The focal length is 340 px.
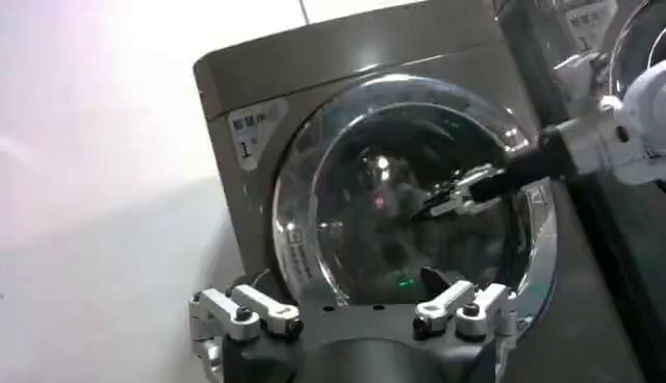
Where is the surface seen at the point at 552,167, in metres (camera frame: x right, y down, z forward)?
(0.231, -0.031, 0.361)

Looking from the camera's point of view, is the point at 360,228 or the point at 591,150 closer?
the point at 591,150

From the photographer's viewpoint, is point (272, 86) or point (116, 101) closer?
point (272, 86)

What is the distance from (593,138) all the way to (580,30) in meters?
0.635

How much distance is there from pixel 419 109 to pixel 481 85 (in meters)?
0.186

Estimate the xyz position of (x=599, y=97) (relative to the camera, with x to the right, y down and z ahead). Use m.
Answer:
(0.263, -0.098, 0.337)

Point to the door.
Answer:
(416,199)

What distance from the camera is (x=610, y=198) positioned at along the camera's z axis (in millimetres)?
714

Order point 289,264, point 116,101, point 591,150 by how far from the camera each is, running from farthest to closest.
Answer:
point 116,101 > point 289,264 > point 591,150

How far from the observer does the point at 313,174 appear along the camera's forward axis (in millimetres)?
625

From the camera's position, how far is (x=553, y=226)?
0.661 m

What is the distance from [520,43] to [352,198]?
1.886 feet

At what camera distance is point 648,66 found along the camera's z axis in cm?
77.6

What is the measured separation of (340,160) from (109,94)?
0.887 m

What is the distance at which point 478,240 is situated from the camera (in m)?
0.700

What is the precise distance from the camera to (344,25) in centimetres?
70.5

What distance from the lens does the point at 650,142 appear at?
322 millimetres

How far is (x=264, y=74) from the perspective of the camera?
65.8cm
